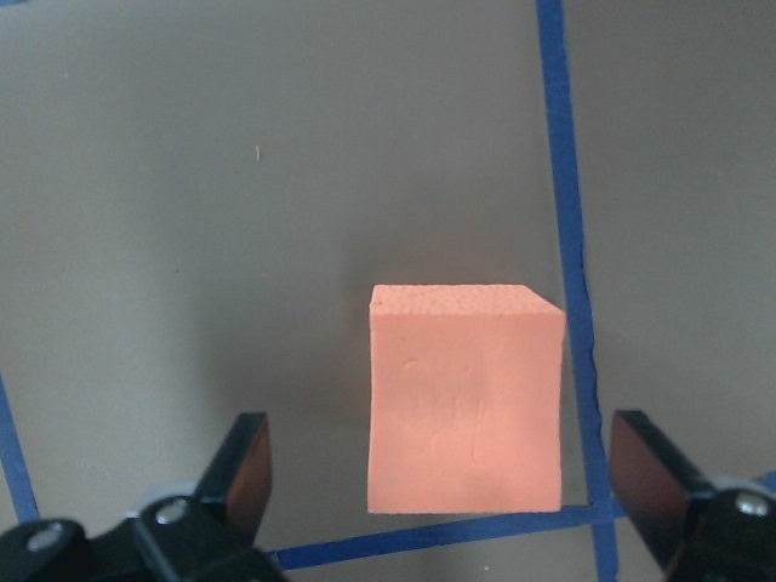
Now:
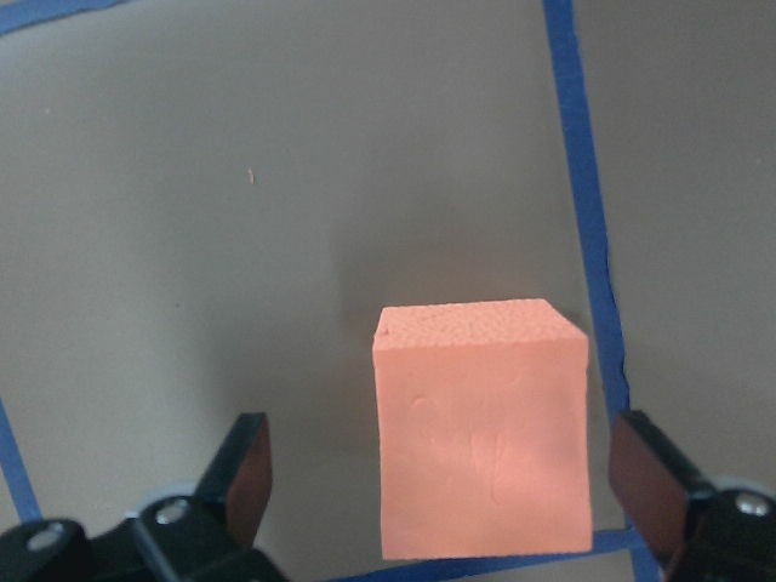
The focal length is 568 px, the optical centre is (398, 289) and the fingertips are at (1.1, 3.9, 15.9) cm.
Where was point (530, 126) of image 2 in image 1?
[518, 127]
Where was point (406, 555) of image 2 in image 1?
[390, 510]
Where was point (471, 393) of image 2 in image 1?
[458, 359]
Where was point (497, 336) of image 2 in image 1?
[483, 309]
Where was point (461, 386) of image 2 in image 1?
[449, 352]
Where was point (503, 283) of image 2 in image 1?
[487, 269]
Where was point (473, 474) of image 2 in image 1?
[455, 435]
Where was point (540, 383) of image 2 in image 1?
[520, 353]
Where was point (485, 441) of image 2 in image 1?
[468, 405]
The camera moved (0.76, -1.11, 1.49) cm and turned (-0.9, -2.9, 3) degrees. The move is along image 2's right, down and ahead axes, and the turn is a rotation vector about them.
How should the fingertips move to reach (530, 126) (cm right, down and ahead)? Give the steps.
Match in image 1: (518, 127)
Lens distortion: small
Without the rotation = (518, 127) rotated by (0.9, 2.9, -3) degrees = (540, 108)
Shift in y = 108 − 126 = -18 px
Pixels from centre = 108 − 289 = -181 px
Depth = (focal length × move down − pixels from centre × move ahead) / shift = (568 × (-1.11) − (-181) × 1.49) / (-18) = (-630.48 − (-269.69)) / (-18) = -360.79 / (-18) = 20.0 cm
Right of the camera = (x − centre x) × depth / focal length = (530 − 398) × 20.0 / 568 = 4.6 cm
Down from the camera = (y − centre y) × depth / focal length = (126 − 289) × 20.0 / 568 = -5.7 cm
From the fingertips = (right, down, depth) − fingertips = (4.6, -5.7, 20.0) − (1.1, 3.9, 15.9) = (3.5, -9.6, 4.1) cm
Would the fingertips close on that exact spot? no
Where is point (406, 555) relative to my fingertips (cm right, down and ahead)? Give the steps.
Match in image 1: (390, 510)
Lens distortion: small
Without the rotation = (390, 510) rotated by (0.9, 2.9, -3) degrees = (430, 499)
Shift in y = 499 − 555 = -56 px
Pixels from centre = 499 − 289 = 210 px
Depth = (focal length × move down − pixels from centre × move ahead) / shift = (568 × (-1.11) − 210 × 1.49) / (-56) = (-630.48 − 312.9) / (-56) = -943.38 / (-56) = 16.8 cm
Right of the camera = (x − centre x) × depth / focal length = (406 − 398) × 16.8 / 568 = 0.2 cm
Down from the camera = (y − centre y) × depth / focal length = (555 − 289) × 16.8 / 568 = 7.9 cm
From the fingertips = (right, down, depth) − fingertips = (0.2, 7.9, 16.8) − (1.1, 3.9, 15.9) = (-0.9, 4.0, 0.9) cm
Would the fingertips close on that exact spot? no
